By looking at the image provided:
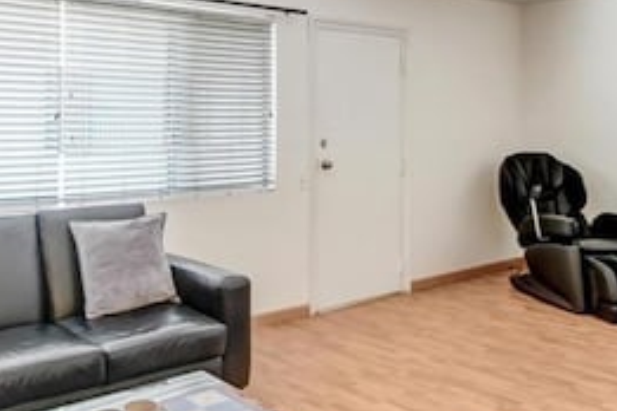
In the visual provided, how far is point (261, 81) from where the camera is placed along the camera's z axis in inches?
178

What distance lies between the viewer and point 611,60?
19.7 ft

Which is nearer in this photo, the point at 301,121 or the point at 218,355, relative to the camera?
the point at 218,355

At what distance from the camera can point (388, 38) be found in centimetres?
534

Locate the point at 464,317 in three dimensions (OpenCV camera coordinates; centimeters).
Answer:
(103, 74, 503)

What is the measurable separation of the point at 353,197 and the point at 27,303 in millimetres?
2668

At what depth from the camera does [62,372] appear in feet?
8.69

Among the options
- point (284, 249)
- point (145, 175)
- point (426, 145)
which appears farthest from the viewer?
point (426, 145)

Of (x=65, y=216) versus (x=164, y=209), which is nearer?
(x=65, y=216)

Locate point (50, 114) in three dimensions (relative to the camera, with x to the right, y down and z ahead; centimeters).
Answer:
(-135, -48, 353)

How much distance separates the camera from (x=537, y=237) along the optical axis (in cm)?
569

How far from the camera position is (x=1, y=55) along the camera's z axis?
3.32m

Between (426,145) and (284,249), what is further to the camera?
(426,145)

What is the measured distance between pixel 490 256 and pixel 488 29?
1.97m

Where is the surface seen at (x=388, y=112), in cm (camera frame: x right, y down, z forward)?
(58, -72, 539)

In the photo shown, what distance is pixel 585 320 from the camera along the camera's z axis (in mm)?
5019

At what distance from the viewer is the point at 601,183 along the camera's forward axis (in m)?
6.21

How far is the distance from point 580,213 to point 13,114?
4.47 metres

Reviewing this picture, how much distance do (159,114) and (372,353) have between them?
1.84 m

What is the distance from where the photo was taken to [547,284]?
17.9 ft

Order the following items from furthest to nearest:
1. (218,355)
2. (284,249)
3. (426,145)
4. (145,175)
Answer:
(426,145)
(284,249)
(145,175)
(218,355)

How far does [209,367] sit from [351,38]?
109 inches

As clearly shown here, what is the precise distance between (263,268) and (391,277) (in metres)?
1.33
